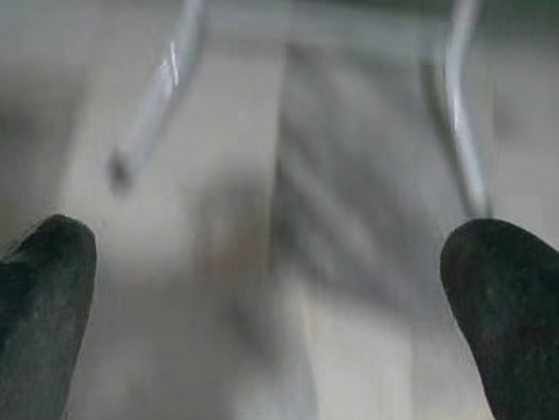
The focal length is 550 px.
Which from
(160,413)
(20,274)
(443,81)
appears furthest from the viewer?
(443,81)

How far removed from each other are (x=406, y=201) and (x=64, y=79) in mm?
528

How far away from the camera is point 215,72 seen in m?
0.81

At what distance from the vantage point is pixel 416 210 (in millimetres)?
751

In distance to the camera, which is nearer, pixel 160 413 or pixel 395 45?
pixel 160 413

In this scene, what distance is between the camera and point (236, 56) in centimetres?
81.5

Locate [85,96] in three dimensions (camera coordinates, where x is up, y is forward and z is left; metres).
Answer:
(0.167, 0.793, 0.286)

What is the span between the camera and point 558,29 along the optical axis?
0.88 meters

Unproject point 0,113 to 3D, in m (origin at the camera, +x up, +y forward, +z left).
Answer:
(0.145, 0.791, 0.416)

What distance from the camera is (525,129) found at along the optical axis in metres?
0.82

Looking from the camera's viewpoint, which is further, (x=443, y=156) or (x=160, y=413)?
(x=443, y=156)

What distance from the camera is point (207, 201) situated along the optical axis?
736mm

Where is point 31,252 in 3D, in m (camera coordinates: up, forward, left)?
(-0.006, 0.077, 0.036)

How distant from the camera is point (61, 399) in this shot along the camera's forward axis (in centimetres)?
8.1

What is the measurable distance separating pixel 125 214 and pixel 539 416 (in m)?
0.70

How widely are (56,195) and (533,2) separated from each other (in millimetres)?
784

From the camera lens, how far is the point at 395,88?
2.677 ft

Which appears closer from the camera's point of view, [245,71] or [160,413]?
[160,413]

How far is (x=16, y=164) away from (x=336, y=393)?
54.0 cm

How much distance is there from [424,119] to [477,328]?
2.453 feet

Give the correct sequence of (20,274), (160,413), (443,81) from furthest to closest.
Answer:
(443,81), (160,413), (20,274)

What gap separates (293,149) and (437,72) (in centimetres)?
25.2

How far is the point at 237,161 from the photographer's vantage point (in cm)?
75.9
